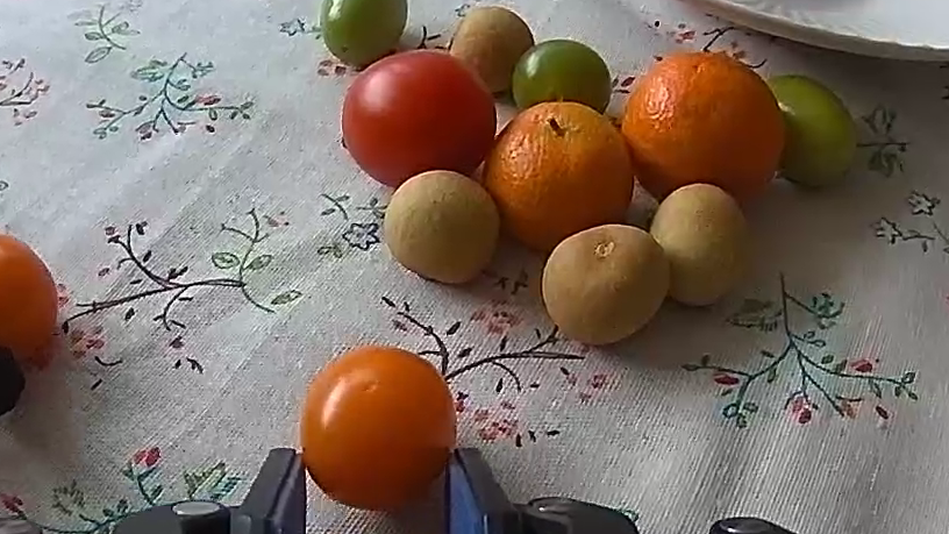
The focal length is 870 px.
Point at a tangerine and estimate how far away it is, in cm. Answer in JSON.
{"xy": [557, 173], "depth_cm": 19.1}
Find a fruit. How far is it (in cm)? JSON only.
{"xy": [415, 109], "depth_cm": 20.4}
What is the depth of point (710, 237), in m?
0.180
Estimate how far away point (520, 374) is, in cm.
18.6
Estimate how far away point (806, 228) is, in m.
0.202
